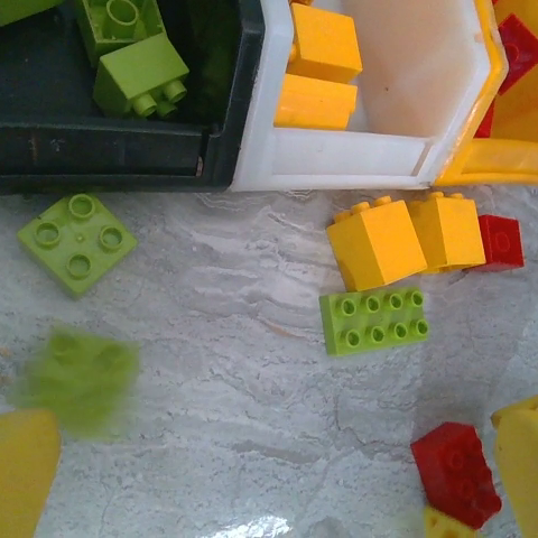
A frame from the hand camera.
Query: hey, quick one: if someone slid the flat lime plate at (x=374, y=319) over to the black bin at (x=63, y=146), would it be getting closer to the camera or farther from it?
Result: closer
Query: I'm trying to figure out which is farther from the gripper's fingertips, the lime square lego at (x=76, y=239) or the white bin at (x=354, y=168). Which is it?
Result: the white bin
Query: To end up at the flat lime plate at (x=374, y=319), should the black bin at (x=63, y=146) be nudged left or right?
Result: right
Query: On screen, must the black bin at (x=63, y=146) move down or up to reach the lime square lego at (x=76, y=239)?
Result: down
